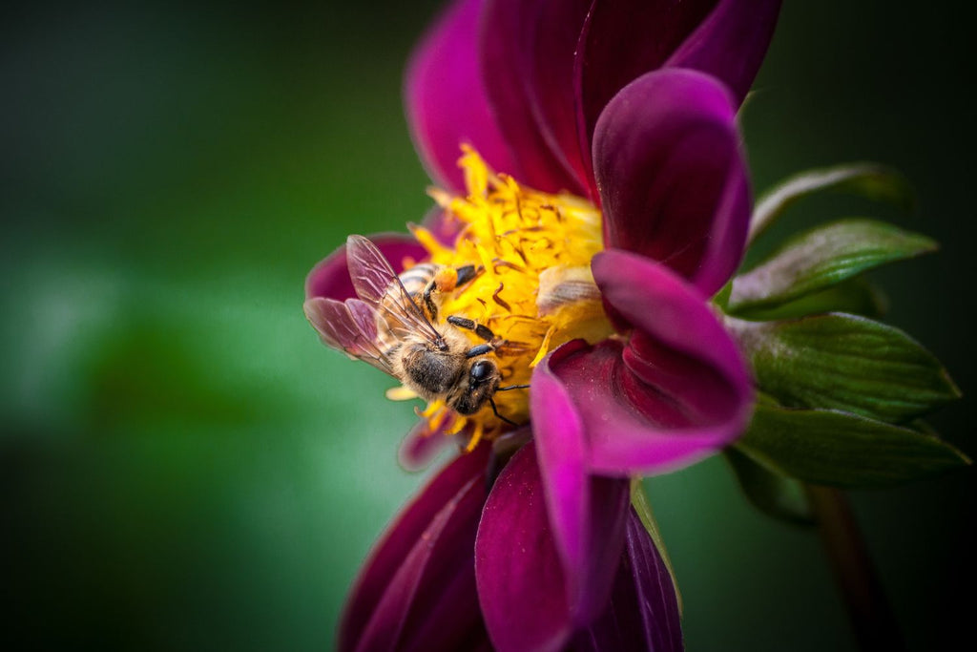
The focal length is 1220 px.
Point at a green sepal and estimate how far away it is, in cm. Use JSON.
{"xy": [843, 448], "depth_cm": 7.3}
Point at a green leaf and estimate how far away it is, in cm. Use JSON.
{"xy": [845, 367], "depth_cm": 7.5}
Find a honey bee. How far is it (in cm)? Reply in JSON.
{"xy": [411, 331], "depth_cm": 8.2}
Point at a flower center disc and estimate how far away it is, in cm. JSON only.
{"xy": [516, 283], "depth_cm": 8.2}
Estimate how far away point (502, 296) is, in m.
0.08
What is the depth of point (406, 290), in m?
0.08
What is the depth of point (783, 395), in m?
0.08
